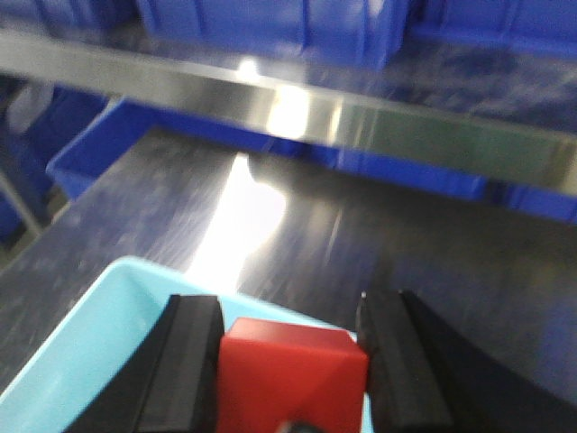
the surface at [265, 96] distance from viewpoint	18.6 inches
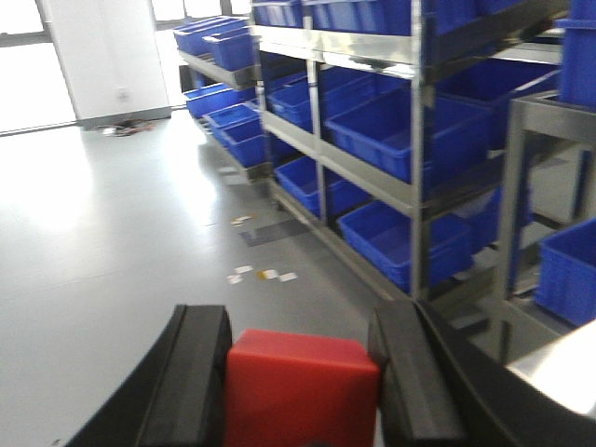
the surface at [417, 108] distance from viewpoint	47.3 inches
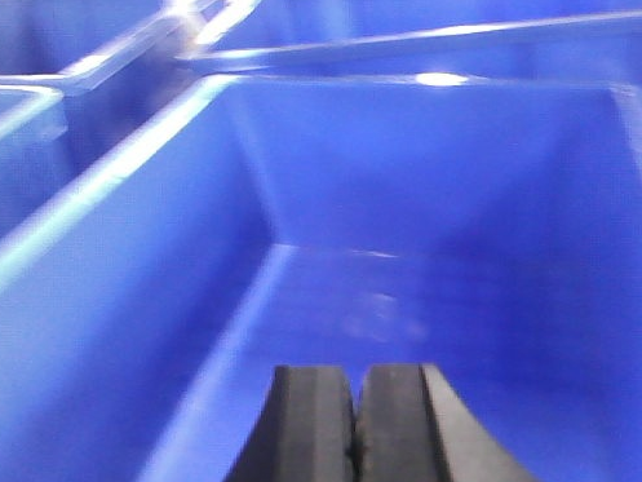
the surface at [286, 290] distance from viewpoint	22.6 inches
